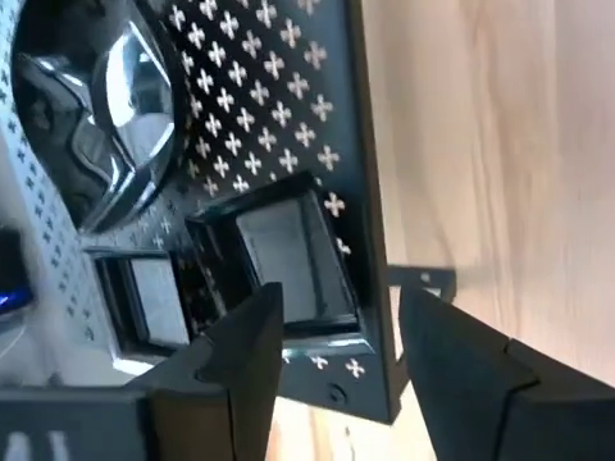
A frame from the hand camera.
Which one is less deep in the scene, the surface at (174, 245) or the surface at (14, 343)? In the depth comparison of the surface at (174, 245) and the surface at (14, 343), the closer one is the surface at (174, 245).
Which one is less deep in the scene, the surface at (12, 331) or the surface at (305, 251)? In the depth comparison of the surface at (12, 331) and the surface at (305, 251), the closer one is the surface at (305, 251).
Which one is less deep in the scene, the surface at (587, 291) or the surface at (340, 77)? In the depth comparison of the surface at (587, 291) and the surface at (340, 77), the closer one is the surface at (340, 77).
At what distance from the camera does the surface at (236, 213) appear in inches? The range from the camera to the surface at (236, 213) is 6.5 in.
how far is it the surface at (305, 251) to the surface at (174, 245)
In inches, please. The distance separating the surface at (305, 251) and the surface at (174, 245) is roughly 2.6 in.
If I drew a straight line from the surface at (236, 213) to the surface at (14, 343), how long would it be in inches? distance from the surface at (236, 213) to the surface at (14, 343) is roughly 126.4 in
